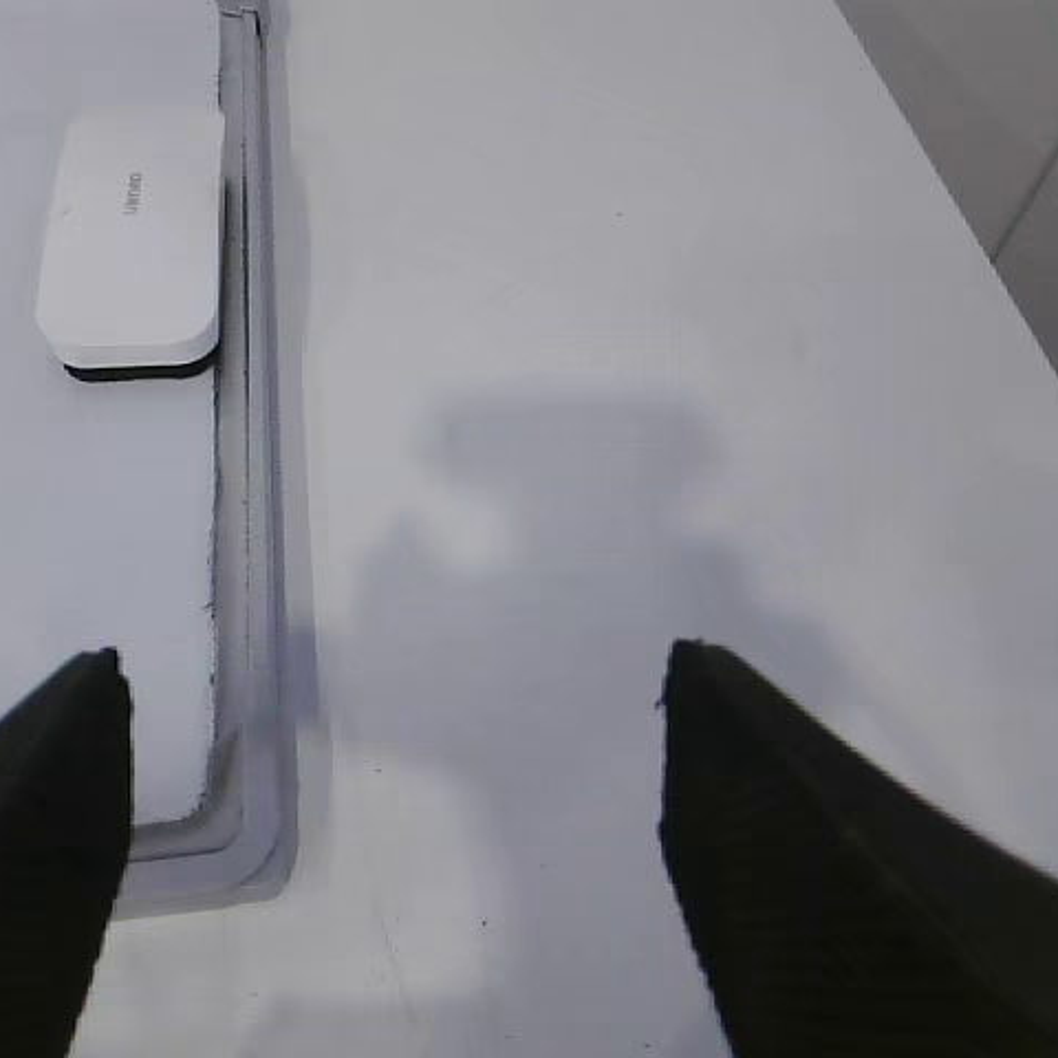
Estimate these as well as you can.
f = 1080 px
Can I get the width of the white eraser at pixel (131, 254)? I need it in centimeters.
6.1 cm
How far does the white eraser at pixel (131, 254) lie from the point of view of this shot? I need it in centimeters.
38.4 cm
